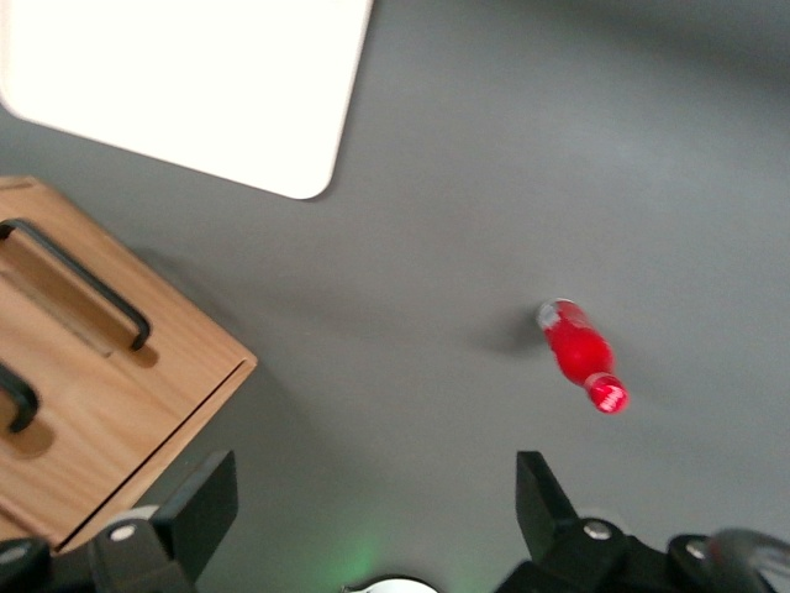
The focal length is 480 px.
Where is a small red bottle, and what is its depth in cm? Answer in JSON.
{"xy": [585, 357], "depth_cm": 43.1}
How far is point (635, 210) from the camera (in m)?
0.52
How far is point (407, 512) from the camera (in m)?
0.67
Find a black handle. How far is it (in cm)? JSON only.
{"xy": [15, 222], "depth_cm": 44.3}
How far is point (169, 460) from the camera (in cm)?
40.6
